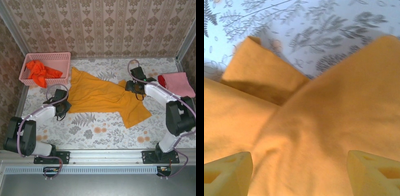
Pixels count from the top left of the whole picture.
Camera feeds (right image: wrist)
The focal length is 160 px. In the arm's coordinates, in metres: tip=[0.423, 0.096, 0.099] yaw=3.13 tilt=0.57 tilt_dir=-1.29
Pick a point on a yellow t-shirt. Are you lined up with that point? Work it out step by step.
Yellow t-shirt: at (329, 123)
Going straight down, the gripper lands at: (308, 145)
Error right in the picture ≈ 0.018 m
Error up in the picture ≈ 0.018 m
Picture right, in the arm's axes = (cos(yaw), sin(yaw)) = (cos(3.13), sin(3.13)) = (-1.000, 0.012)
Picture up, in the arm's axes = (-sin(yaw), cos(yaw)) = (-0.012, -1.000)
Move = error right * picture right + error up * picture up = 0.018 * (-1.000, 0.012) + 0.018 * (-0.012, -1.000) = (-0.018, -0.018) m
Goal = tip + move = (0.423, 0.096) + (-0.018, -0.018) = (0.405, 0.078) m
Distance to move = sqrt((-0.018)^2 + (-0.018)^2) = 0.025 m
Lined up (within 0.02 m)? 0.025 >= 0.02, so no
